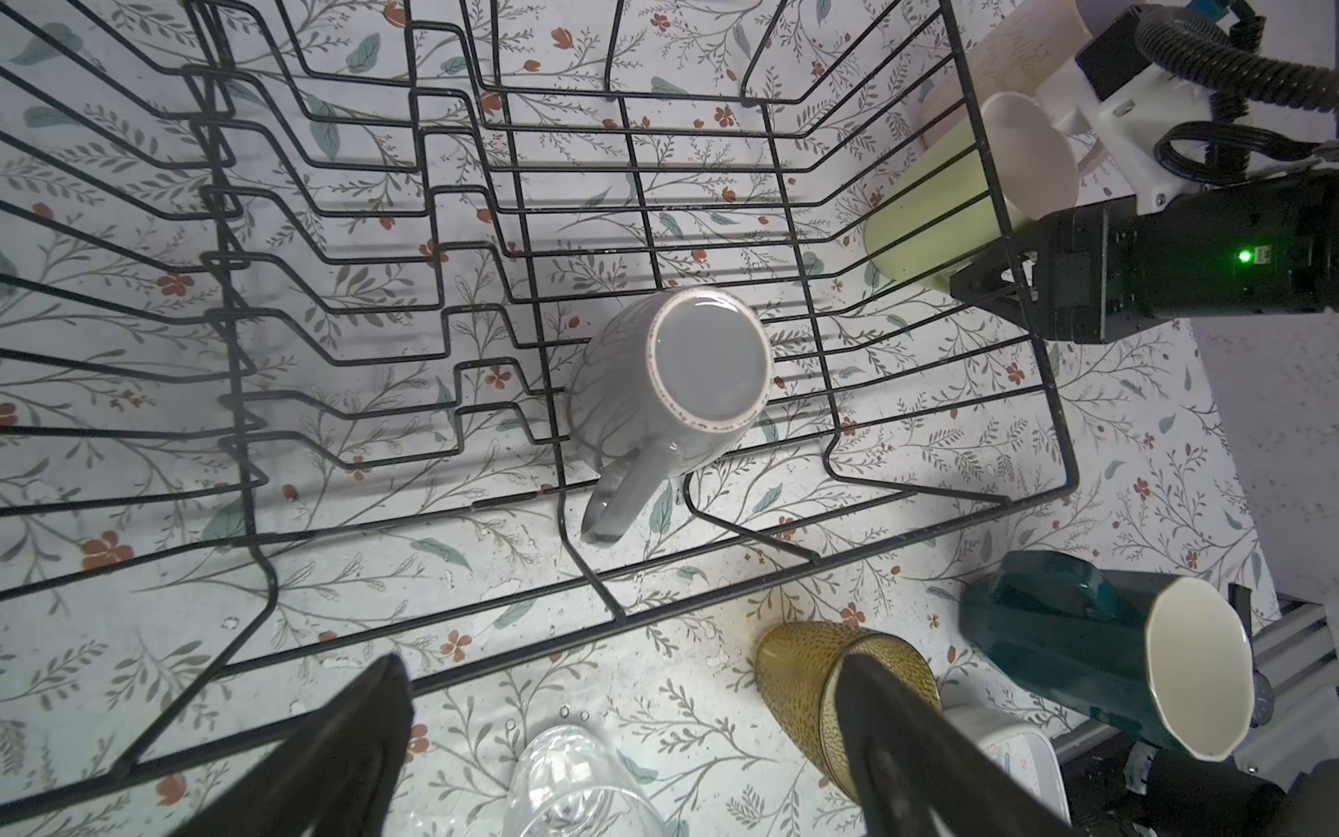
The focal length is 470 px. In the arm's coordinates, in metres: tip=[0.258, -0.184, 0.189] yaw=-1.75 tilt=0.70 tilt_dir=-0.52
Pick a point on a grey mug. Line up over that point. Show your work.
Grey mug: pixel (667, 390)
Where the gripper would land: (550, 570)
Error right in the picture ≈ 0.026 m
Error up in the picture ≈ 0.071 m
Picture right, in the arm's axes = (cos(yaw), sin(yaw)) = (cos(-1.75), sin(-1.75)) = (-0.178, -0.984)
Picture up, in the arm's axes = (-sin(yaw), cos(yaw)) = (0.984, -0.178)
Move = error right × picture right + error up × picture up = 0.026 × (-0.178, -0.984) + 0.071 × (0.984, -0.178) = (0.065, -0.038) m
Target = tip + move = (0.258, -0.184) + (0.065, -0.038) = (0.323, -0.222) m
Distance to move = √(0.065² + (-0.038)²) = 0.075 m
Lined up already (within 0.02 m)? 0.075 ≥ 0.02, so no
